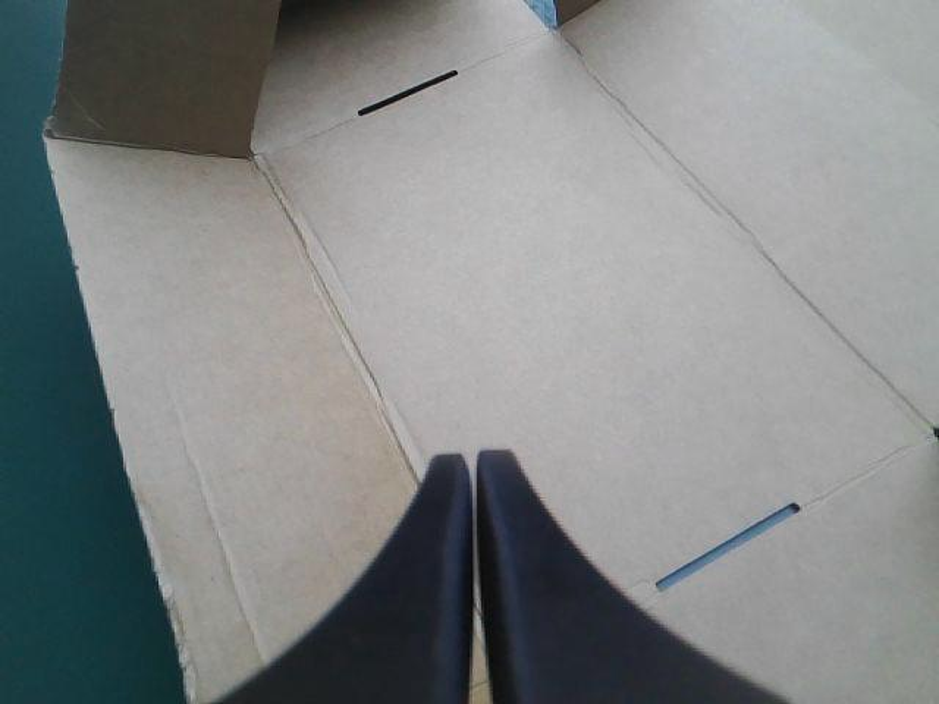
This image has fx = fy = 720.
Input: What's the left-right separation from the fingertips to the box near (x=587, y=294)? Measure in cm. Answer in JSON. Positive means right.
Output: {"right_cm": 5.6}
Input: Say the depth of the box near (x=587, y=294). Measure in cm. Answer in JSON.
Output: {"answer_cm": 32.6}
